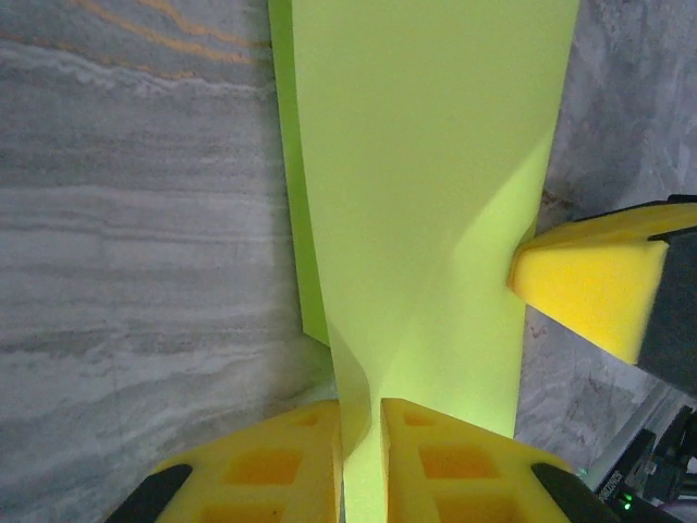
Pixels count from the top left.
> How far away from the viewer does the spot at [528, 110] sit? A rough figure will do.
In camera coordinates, the spot at [528, 110] has a depth of 12 centimetres.
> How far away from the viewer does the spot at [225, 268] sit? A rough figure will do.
In camera coordinates, the spot at [225, 268] has a depth of 7 centimetres.
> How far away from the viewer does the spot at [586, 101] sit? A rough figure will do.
In camera coordinates, the spot at [586, 101] has a depth of 15 centimetres.
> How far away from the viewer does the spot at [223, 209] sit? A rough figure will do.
In camera coordinates, the spot at [223, 209] has a depth of 7 centimetres.
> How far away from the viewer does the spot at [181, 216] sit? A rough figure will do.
In camera coordinates, the spot at [181, 216] has a depth of 7 centimetres.
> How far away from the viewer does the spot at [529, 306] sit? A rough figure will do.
In camera coordinates, the spot at [529, 306] has a depth of 16 centimetres.
